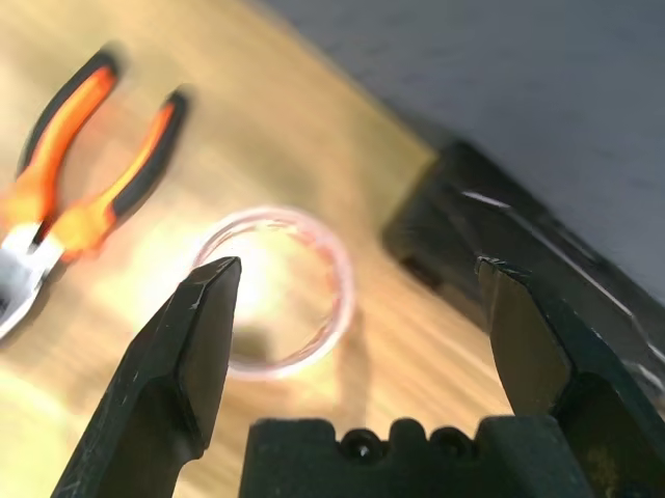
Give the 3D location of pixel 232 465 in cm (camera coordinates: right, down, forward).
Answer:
(-4.8, 10.7, 20.0)

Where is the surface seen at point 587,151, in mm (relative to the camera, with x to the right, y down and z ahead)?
(129, -48, 206)

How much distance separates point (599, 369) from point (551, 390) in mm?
11

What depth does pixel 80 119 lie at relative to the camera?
8.22 inches

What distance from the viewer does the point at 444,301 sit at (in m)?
0.25

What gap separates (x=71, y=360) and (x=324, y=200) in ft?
0.49

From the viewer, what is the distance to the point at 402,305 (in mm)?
242

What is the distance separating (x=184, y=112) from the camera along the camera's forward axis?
22.4cm

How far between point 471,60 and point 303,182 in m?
0.11

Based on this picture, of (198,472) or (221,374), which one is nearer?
(221,374)

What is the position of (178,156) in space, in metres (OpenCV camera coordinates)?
(-0.081, -0.049, 0.220)

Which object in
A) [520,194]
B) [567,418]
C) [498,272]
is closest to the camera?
[567,418]

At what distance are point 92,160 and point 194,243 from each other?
0.07 metres

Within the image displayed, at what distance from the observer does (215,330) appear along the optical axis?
10.1cm

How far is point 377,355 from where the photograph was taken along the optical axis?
23.2cm

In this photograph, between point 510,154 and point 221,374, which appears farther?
point 510,154

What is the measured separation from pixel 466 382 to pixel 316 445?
20.9cm

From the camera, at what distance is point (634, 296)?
9.96 inches

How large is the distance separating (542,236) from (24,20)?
30.5 cm

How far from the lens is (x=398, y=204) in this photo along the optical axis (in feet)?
0.83

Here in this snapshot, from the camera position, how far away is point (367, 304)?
0.773 ft

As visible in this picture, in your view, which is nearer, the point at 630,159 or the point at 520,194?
the point at 630,159

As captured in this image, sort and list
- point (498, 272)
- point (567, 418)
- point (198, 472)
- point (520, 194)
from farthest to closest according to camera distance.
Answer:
1. point (520, 194)
2. point (198, 472)
3. point (498, 272)
4. point (567, 418)
